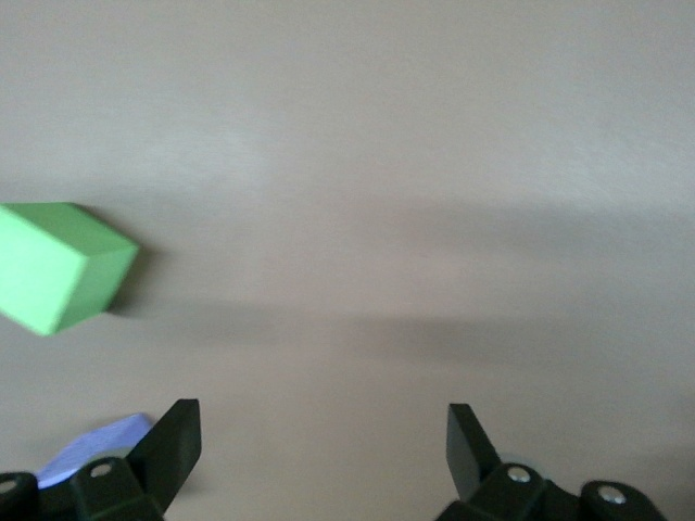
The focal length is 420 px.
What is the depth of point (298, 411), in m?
0.320
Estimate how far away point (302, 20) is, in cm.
27.1
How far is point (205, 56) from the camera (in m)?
0.276
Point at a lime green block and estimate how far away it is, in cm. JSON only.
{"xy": [66, 263], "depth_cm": 24.6}
